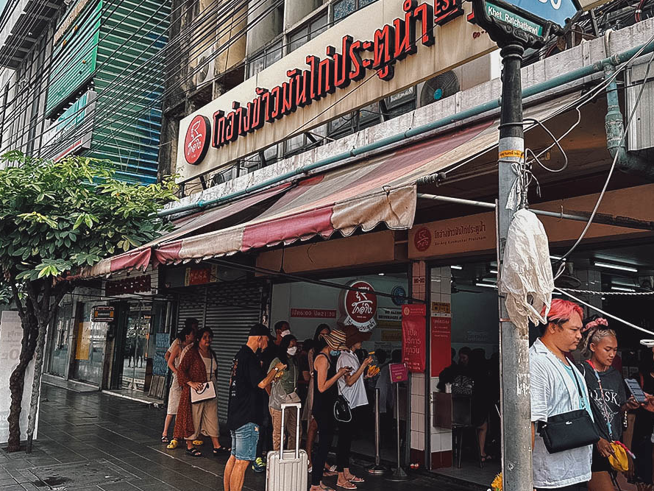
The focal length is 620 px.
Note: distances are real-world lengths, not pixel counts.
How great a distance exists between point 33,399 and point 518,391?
9765mm

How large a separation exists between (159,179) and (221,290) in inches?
240

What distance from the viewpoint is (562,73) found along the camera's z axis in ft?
18.1

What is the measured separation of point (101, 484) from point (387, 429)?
210 inches

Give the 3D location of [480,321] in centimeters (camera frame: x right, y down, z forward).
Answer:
(343, 168, 1372)

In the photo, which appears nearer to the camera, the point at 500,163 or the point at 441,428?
the point at 500,163

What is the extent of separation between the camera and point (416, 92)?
9962mm

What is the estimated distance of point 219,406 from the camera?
14.0 meters

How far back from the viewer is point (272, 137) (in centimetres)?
1075

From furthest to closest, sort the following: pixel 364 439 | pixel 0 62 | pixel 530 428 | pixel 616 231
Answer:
pixel 0 62
pixel 364 439
pixel 616 231
pixel 530 428

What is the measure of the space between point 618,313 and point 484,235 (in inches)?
225

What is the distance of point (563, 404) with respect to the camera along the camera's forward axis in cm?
387

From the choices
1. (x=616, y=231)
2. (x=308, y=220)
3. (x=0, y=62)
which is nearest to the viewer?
(x=308, y=220)

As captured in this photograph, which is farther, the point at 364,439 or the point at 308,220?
the point at 364,439

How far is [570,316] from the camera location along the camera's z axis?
395 cm

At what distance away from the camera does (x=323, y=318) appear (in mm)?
13031

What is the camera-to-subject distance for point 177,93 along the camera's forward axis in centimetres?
1838

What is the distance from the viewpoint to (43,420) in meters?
13.7

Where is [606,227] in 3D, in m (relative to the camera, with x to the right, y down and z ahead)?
(3.06, -0.20, 6.60)

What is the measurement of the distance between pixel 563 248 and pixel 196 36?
12165mm

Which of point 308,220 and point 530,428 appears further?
point 308,220

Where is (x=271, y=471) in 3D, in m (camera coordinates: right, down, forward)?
(-0.56, 2.31, 6.56)

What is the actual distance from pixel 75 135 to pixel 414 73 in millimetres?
15649
